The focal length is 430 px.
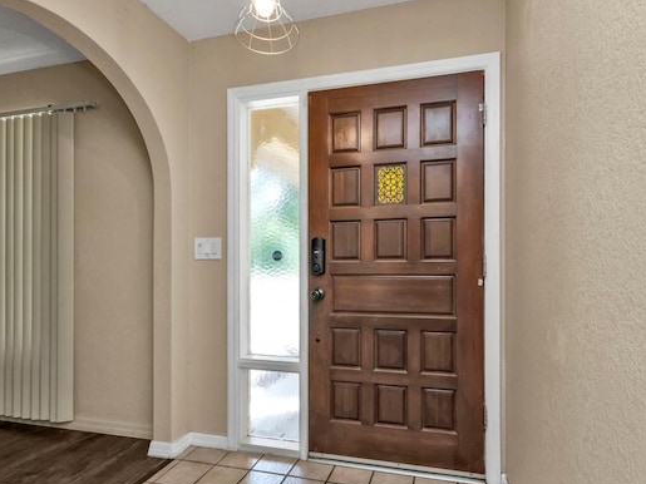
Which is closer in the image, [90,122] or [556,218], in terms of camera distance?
[556,218]

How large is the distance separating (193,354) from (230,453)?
0.63 metres

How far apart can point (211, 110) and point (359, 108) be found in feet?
3.12

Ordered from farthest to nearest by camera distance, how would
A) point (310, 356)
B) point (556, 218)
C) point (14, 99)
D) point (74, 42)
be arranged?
point (14, 99)
point (310, 356)
point (74, 42)
point (556, 218)

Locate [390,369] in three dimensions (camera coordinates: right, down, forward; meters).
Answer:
(0.37, 0.70, 2.35)

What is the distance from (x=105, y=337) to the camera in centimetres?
280

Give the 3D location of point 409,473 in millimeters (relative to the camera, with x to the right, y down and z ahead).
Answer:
(454, 1226, 2277)

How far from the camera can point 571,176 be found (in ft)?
3.43

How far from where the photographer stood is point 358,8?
2421 mm

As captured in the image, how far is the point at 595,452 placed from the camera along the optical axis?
2.88ft

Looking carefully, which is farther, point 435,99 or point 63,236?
point 63,236

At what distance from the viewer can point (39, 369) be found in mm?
2799

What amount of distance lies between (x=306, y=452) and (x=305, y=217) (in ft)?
4.40

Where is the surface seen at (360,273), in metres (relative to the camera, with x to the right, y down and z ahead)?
(0.21, 0.18, 2.40)

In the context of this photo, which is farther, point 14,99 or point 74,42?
point 14,99

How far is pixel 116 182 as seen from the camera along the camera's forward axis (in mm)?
2805

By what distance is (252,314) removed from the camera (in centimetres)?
265

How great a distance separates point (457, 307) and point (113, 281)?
2184 millimetres

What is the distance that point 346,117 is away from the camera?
8.03 ft

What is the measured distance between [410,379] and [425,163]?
1160 mm

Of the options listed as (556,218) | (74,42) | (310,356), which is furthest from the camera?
(310,356)

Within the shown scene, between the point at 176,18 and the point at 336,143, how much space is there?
3.97ft

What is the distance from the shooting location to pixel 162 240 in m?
2.53
